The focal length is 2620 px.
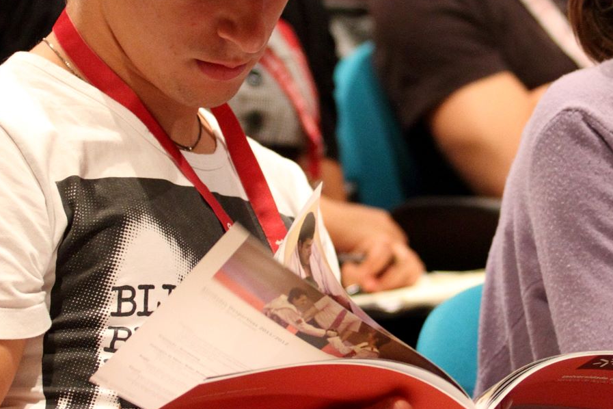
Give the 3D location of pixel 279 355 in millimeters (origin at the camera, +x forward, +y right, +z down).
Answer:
(2134, -22, 123)

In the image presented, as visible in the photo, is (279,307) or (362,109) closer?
(279,307)

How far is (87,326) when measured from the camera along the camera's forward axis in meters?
2.41

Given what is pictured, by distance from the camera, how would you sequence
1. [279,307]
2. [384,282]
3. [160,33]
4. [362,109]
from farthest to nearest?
[362,109]
[384,282]
[160,33]
[279,307]

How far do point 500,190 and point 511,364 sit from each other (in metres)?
2.11

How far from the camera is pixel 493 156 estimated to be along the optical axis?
16.8ft

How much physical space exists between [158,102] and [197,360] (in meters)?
0.62

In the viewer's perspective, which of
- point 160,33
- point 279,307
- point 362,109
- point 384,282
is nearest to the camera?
point 279,307

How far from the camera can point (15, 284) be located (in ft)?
7.45

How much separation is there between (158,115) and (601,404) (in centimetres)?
56

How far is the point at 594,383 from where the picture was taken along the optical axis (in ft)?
7.77

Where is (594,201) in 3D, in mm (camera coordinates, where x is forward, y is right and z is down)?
(2806, 309, -3)

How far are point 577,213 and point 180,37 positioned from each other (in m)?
0.53

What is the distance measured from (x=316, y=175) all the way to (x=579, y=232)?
230 centimetres

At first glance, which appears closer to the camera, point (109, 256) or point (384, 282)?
point (109, 256)

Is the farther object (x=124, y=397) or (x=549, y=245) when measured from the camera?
(x=549, y=245)

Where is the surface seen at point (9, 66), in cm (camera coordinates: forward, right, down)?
(257, -29, -13)

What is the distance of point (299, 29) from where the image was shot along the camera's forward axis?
5203 millimetres

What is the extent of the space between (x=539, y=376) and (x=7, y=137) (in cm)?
53

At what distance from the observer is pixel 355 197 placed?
563 cm

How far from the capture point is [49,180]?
7.87ft

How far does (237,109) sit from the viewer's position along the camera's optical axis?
472 centimetres

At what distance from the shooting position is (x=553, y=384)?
7.71ft
